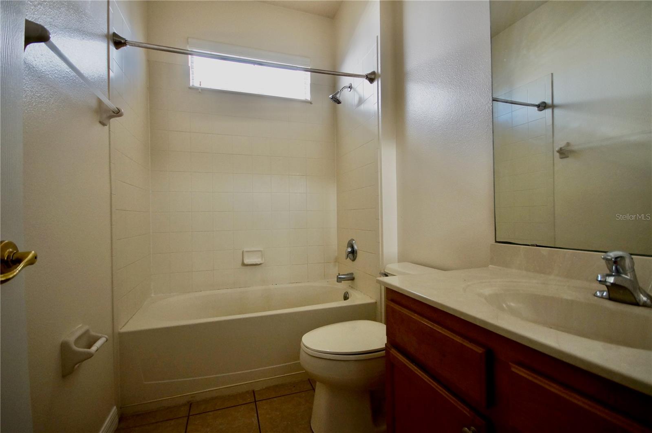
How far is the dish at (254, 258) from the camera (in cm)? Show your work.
Edges: (242, 257), (263, 257)
True size ≈ 18.0 cm
Size in the image = 263 − 242 = 21 px
Focal length ≈ 270 px
Distance = focal length × true size / size in the image = 270 × 18.0 / 21 = 231.4 cm
